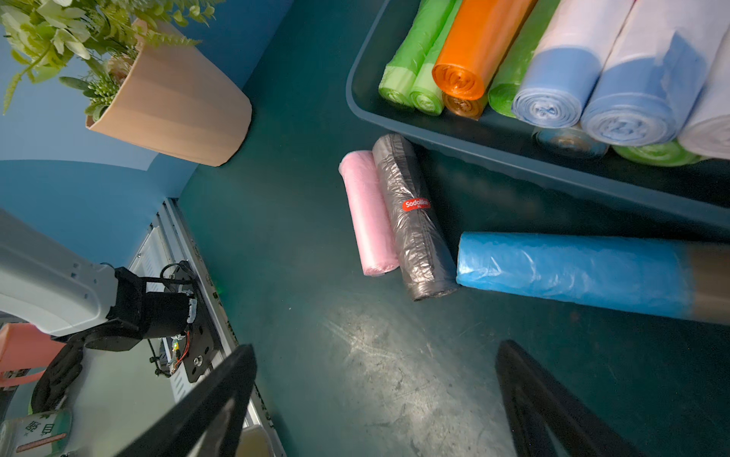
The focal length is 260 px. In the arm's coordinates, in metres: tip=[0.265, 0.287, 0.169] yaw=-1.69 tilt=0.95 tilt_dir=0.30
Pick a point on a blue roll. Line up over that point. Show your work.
Blue roll: at (573, 273)
Going straight down, the gripper lands at: (459, 345)
Error right in the image ≈ 0.084 m
Error up in the image ≈ 0.044 m
Image right, in the arm's axes = (cos(yaw), sin(yaw)) = (cos(-1.69), sin(-1.69)) = (-0.119, -0.993)
Image up, in the arm's axes = (-sin(yaw), cos(yaw)) = (0.993, -0.119)
Move = error right · image right + error up · image up = 0.084 · (-0.119, -0.993) + 0.044 · (0.993, -0.119) = (0.034, -0.089) m
Target = tip + move = (0.265, 0.287) + (0.034, -0.089) = (0.299, 0.198) m
Distance to move = √(0.034² + (-0.089)²) = 0.095 m
Lined up to begin with (within 0.02 m)? 0.095 ≥ 0.02, so no
